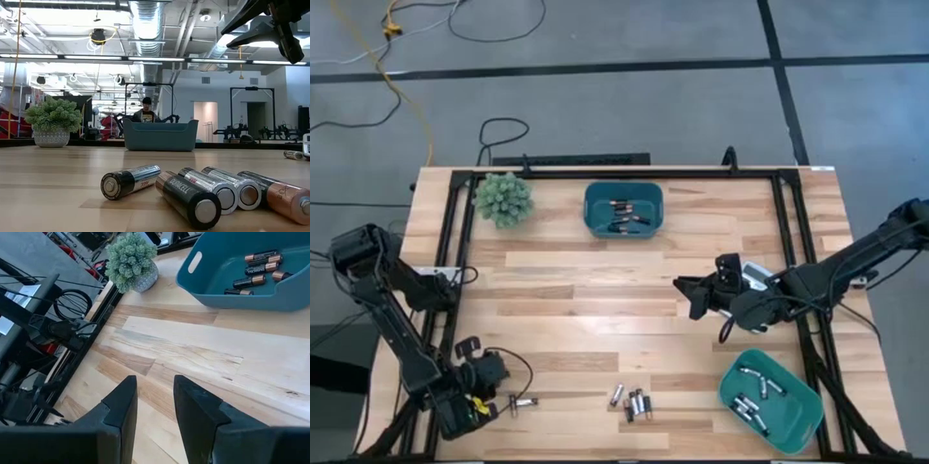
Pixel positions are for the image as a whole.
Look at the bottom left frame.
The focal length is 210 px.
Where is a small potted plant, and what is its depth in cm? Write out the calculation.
Location: (132, 259)
Endpoints: (107, 263), (153, 261)
Apparent size = sqrt((153 - 107)^2 + (263 - 261)^2) = 46 px
Real size ≈ 11.5 cm
Distance = focal length * real size / apparent size = 210 * 11.5 / 46 = 52.5 cm
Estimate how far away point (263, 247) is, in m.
0.355
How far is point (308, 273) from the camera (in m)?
0.224
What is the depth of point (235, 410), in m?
0.068
